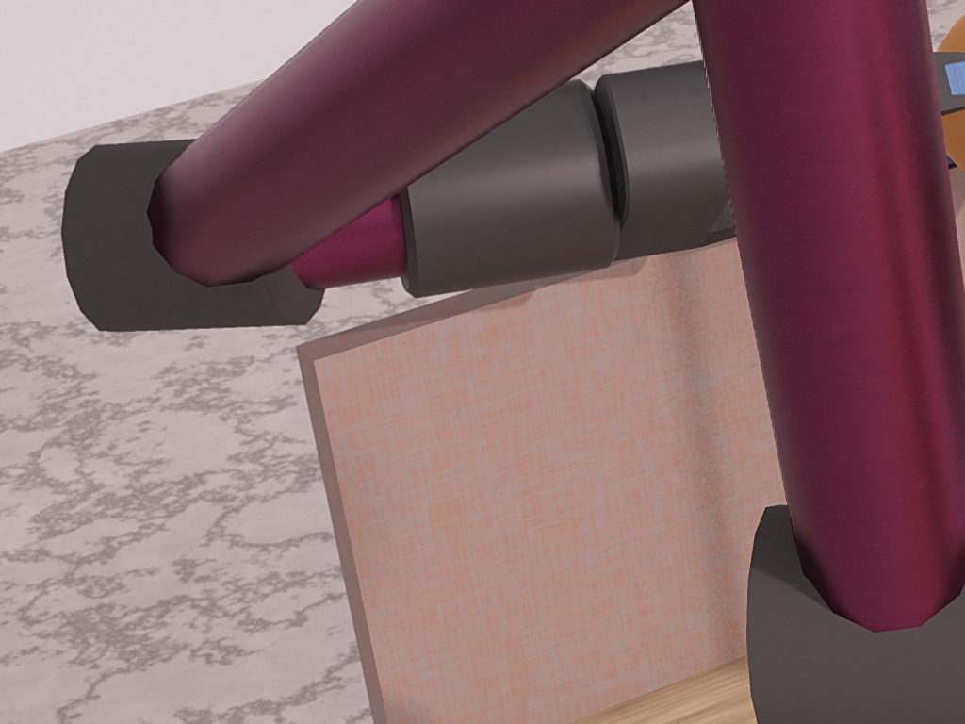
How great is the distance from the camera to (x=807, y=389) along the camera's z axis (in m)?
0.607

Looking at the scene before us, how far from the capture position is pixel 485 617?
99.8 cm

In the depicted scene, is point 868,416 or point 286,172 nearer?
point 868,416

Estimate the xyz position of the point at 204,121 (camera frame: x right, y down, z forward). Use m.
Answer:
(-0.551, -0.476, 4.941)

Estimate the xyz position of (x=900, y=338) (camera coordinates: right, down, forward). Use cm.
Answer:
(9.9, -0.5, 59.4)

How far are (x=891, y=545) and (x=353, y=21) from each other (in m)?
0.211

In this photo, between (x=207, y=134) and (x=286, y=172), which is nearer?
(x=286, y=172)

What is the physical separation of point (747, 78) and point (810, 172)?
27 millimetres

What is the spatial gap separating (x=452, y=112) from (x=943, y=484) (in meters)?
0.167

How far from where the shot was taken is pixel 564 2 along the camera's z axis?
0.603 meters

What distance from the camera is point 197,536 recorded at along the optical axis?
3188 mm

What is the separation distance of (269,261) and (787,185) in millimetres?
293

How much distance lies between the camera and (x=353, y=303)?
3.871 metres

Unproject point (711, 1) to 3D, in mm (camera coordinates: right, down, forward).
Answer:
(51, -80, 557)

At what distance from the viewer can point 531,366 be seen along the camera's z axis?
38.30 inches

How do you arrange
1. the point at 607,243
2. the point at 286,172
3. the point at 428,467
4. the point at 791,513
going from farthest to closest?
the point at 428,467
the point at 607,243
the point at 286,172
the point at 791,513

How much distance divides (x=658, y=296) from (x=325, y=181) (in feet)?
0.879

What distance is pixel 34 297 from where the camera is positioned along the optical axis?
4.138m

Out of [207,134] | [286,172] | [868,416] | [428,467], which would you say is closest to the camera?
[868,416]

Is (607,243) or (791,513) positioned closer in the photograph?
(791,513)

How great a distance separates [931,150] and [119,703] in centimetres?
234.0

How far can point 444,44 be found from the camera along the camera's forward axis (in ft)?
2.135

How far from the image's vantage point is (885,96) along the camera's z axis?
56.0 centimetres
